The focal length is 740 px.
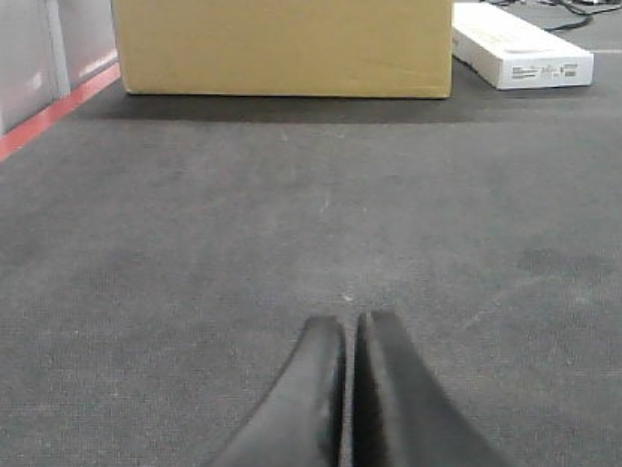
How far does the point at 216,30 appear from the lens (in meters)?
0.832

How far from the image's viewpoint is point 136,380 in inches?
17.42

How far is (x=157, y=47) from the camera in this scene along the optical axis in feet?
2.833

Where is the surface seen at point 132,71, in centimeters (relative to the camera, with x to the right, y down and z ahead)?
(-21.1, -19.3, 88.2)

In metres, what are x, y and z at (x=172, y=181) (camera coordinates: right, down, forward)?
(-0.118, -0.045, 0.645)

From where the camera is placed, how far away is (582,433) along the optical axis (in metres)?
0.372

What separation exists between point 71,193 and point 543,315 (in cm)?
41.4

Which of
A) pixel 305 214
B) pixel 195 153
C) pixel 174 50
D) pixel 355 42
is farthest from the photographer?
pixel 355 42

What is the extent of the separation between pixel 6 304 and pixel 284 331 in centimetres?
17.5

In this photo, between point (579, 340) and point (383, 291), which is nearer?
point (579, 340)

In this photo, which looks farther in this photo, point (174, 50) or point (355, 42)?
point (355, 42)

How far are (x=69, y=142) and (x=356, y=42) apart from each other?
1.279 ft

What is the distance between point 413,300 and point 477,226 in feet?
0.436

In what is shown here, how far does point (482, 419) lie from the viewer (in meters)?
0.384

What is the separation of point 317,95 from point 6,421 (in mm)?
699

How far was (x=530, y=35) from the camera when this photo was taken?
3.792ft

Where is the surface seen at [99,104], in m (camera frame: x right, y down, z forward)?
(-0.249, -0.154, 0.886)

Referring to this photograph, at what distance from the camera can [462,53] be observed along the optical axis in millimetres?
1187

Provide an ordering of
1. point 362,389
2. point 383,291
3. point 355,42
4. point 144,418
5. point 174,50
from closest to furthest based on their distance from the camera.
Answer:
point 362,389 → point 144,418 → point 383,291 → point 174,50 → point 355,42

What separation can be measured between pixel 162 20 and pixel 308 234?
1.271 ft

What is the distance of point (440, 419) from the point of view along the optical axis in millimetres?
91

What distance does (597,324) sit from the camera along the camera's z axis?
0.461 m

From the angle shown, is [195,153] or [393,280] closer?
[393,280]
